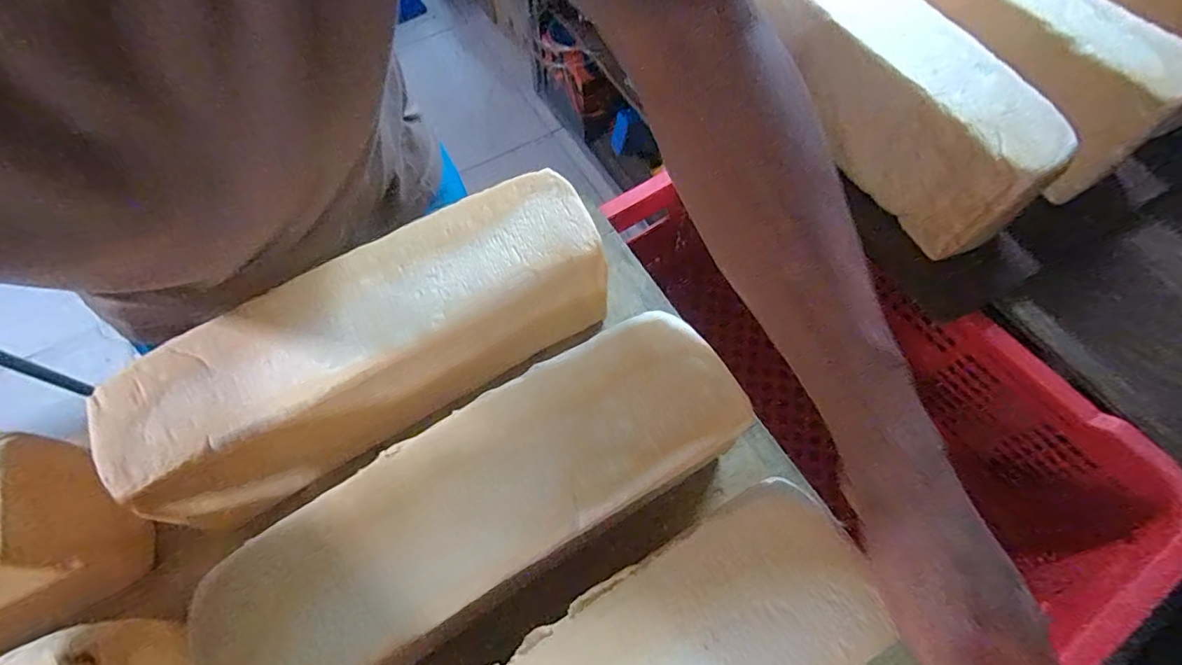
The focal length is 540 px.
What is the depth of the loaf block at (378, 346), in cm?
39.0
